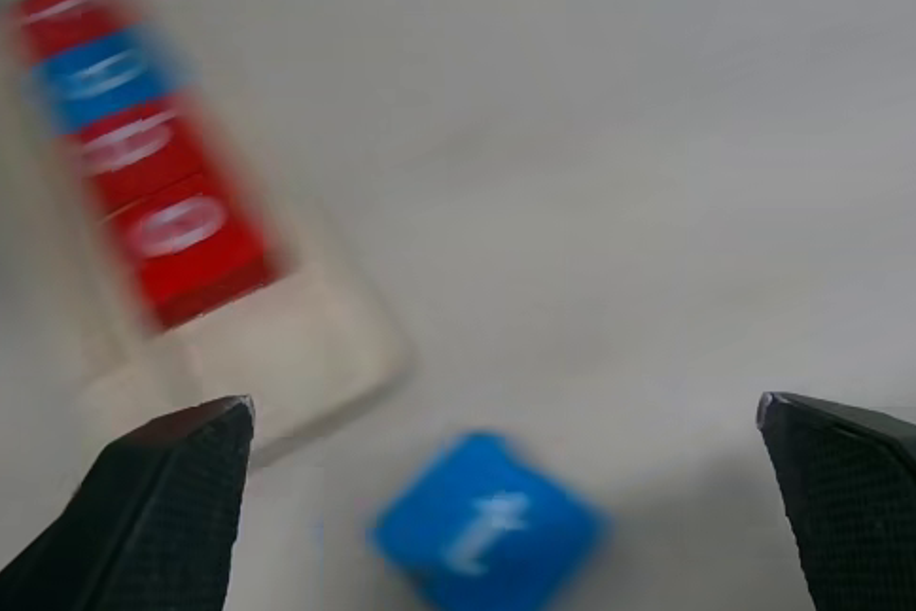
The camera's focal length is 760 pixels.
Prompt: Would the blue block located at (489, 536) make it through a 0.6 in-wide passage?
Response: no

Prompt: In this picture, how far from the camera is the blue block located at (489, 536) in inches? No need to be exact.
Response: 5 in

